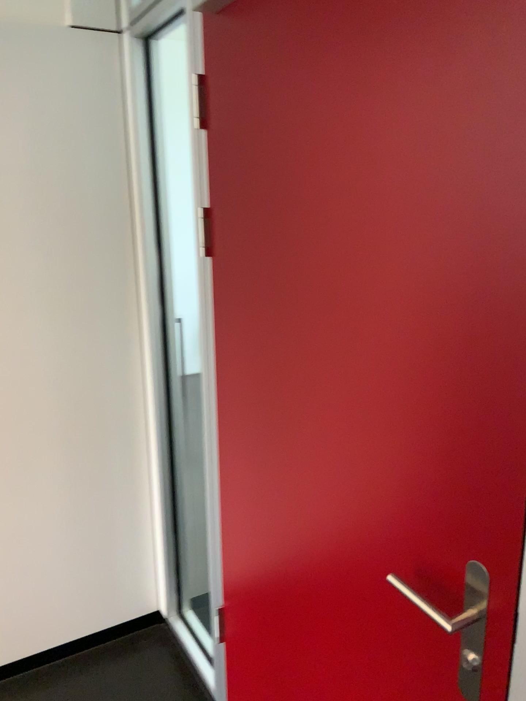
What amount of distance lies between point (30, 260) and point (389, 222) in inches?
51.4

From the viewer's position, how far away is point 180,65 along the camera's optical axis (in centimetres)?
175

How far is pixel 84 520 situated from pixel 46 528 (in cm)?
13

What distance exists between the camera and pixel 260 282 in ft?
4.14

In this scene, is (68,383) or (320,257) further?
(68,383)

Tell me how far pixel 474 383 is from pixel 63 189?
4.87 feet

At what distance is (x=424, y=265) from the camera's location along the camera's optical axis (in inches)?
32.8

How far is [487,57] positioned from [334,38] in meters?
0.35

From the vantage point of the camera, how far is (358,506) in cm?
105

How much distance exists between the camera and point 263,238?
1.23m

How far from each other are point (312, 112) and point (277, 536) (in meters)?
0.94

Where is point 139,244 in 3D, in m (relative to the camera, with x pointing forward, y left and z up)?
(1.98, 0.41, 0.34)

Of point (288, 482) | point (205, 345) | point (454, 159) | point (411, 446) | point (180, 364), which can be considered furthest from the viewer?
point (180, 364)

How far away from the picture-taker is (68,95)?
1786 millimetres

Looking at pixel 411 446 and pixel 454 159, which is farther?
pixel 411 446

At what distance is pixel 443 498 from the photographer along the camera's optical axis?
2.85ft

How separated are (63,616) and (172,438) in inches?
29.9

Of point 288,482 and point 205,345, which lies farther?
point 205,345

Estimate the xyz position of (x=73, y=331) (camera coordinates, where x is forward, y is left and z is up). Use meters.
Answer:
(1.93, 0.62, 0.04)

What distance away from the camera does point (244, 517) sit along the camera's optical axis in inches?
60.8

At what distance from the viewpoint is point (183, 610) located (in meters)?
2.24

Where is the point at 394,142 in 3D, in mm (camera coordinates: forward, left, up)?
(866, -196, 297)

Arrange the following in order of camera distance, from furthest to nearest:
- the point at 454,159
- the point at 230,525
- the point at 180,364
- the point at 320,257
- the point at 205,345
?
1. the point at 180,364
2. the point at 205,345
3. the point at 230,525
4. the point at 320,257
5. the point at 454,159
